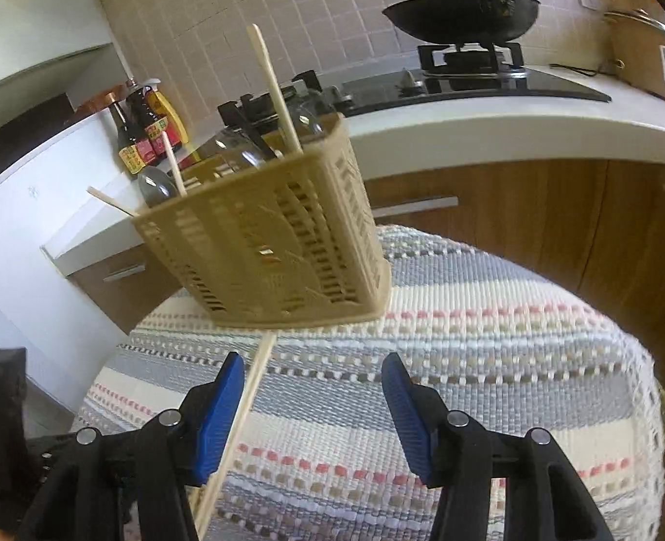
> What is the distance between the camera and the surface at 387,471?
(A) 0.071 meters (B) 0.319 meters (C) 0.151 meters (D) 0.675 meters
C
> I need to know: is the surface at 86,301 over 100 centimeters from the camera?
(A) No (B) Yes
A
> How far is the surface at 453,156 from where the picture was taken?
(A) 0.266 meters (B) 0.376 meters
A
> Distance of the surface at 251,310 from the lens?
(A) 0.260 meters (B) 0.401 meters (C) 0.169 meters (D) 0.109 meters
A
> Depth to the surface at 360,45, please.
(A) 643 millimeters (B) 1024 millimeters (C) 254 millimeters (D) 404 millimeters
A
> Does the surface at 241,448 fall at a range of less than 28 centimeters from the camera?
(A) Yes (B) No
A
